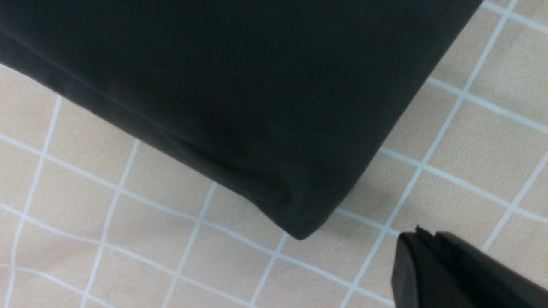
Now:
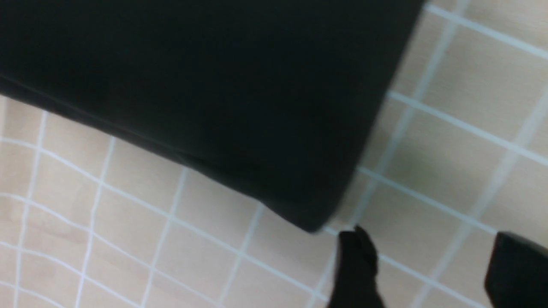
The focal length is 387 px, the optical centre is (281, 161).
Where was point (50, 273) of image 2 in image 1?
out of view
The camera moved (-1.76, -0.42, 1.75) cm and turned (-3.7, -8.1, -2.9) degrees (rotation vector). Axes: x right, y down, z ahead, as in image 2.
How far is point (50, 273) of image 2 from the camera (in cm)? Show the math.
In image 1: out of view, so can't triangulate
Estimated depth ≈ 27.7 cm
